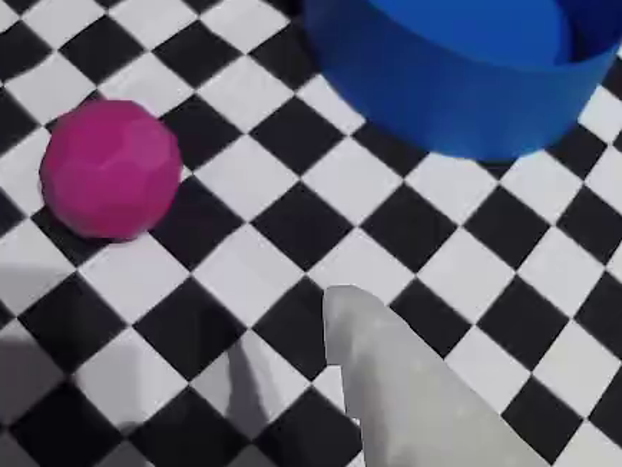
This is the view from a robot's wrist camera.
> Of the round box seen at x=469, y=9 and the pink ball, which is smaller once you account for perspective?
The pink ball.
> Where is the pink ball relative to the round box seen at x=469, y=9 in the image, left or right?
Left.
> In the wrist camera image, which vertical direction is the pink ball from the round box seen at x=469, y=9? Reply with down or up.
Down.
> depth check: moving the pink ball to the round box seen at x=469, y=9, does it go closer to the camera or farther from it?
Farther.
